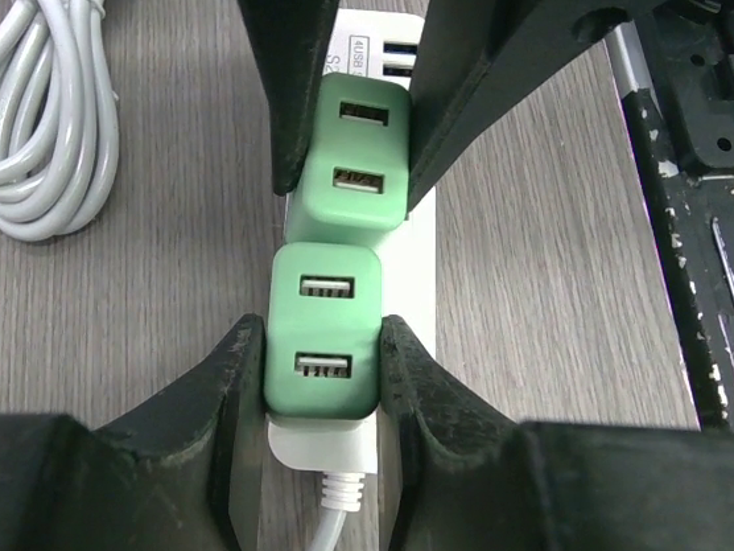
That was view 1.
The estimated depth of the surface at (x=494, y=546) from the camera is 0.050m.
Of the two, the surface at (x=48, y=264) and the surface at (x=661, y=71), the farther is the surface at (x=661, y=71).
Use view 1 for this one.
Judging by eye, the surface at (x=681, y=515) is 0.033m from the camera.
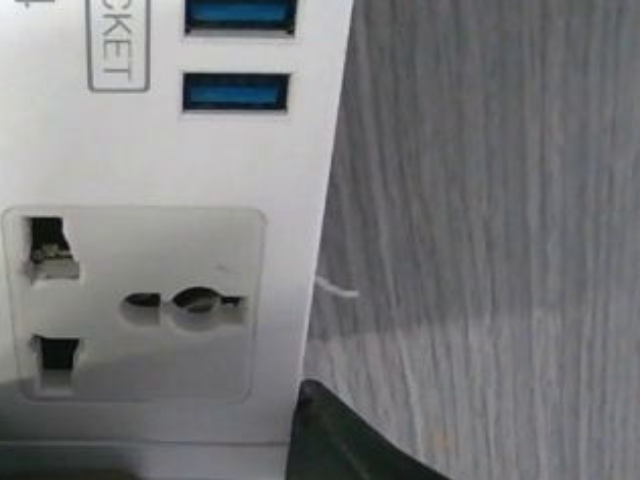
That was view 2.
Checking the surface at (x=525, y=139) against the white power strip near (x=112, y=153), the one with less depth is the white power strip near (x=112, y=153).
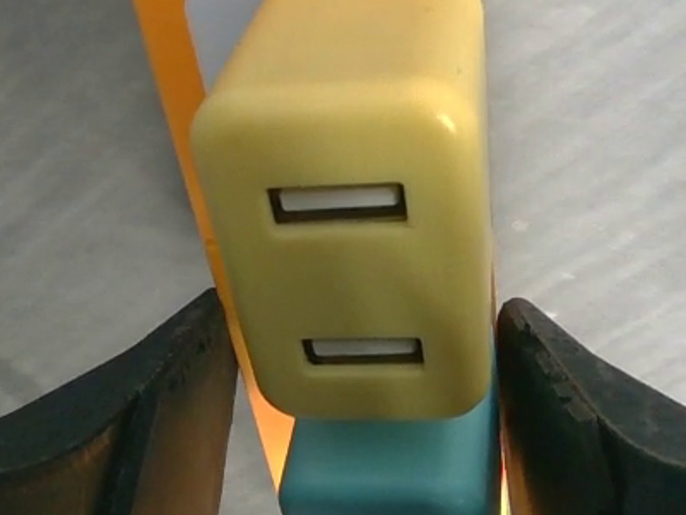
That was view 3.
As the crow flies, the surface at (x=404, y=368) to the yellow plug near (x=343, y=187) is 0.026m.
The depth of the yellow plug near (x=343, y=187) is 0.069m.
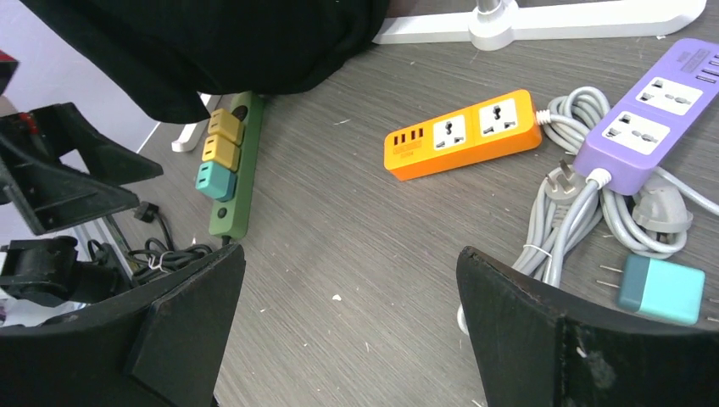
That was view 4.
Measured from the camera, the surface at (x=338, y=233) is 0.443m away.
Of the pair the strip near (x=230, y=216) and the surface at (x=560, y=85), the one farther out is the strip near (x=230, y=216).
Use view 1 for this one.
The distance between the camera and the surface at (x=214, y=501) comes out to 0.075m.
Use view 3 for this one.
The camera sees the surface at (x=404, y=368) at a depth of 0.084m.
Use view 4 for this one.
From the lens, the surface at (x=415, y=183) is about 0.419m away.
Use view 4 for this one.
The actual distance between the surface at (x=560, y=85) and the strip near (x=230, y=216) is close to 0.429m.
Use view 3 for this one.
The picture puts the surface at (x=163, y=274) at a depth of 0.165m.
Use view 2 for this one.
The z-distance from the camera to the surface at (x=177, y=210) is 0.108m.
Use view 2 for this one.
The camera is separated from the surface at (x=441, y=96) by 0.143m.
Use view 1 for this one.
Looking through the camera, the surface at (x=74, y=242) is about 0.196m away.
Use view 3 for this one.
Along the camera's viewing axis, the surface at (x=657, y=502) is 0.060m out.
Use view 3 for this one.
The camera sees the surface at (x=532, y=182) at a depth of 0.155m.
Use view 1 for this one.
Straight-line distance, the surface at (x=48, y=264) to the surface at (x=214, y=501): 0.153m.
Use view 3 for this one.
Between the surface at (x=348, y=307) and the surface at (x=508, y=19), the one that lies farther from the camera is the surface at (x=508, y=19).
